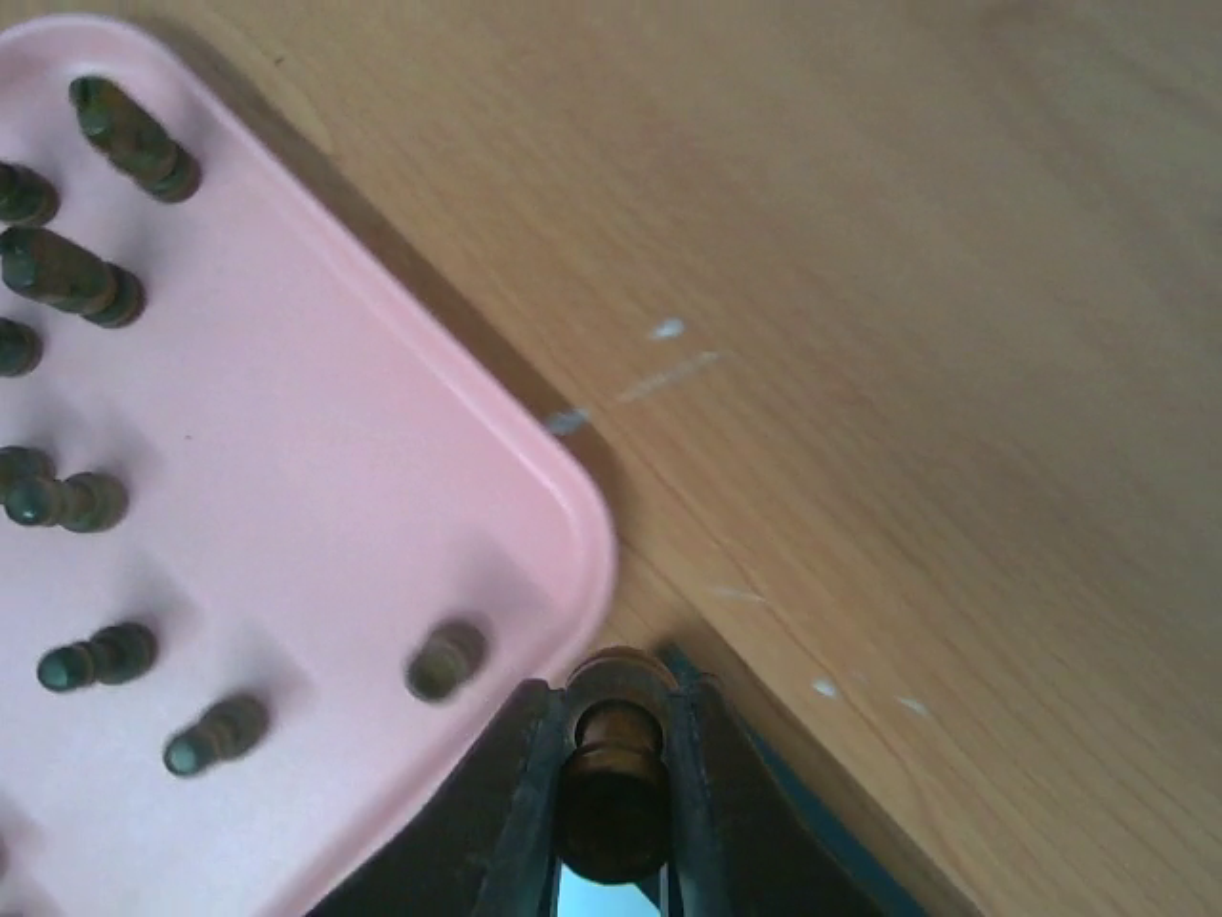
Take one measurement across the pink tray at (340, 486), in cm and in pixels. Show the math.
True size ≈ 13.7 cm
Edges: (60, 467), (577, 467)
Apparent size = 577 − 60 = 517 px
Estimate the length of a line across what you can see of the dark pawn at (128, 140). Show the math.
True size ≈ 1.4 cm
Edges: (110, 159), (152, 117)
Apparent size = √((152 − 110)² + (159 − 117)²) = 59 px
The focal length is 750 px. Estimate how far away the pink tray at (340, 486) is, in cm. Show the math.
Depth = focal length × true size ÷ apparent size = 750 × 13.7 ÷ 517 = 19.9 cm
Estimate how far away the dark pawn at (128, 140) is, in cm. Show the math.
Depth = focal length × true size ÷ apparent size = 750 × 1.4 ÷ 59 = 17.8 cm
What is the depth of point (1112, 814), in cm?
20.2
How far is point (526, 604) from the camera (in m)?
0.198
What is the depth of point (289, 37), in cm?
21.1
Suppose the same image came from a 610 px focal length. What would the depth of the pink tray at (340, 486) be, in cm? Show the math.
Depth = focal length × true size ÷ apparent size = 610 × 13.7 ÷ 517 = 16.2 cm
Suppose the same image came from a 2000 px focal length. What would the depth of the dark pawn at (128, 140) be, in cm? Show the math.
Depth = focal length × true size ÷ apparent size = 2000 × 1.4 ÷ 59 = 47.5 cm
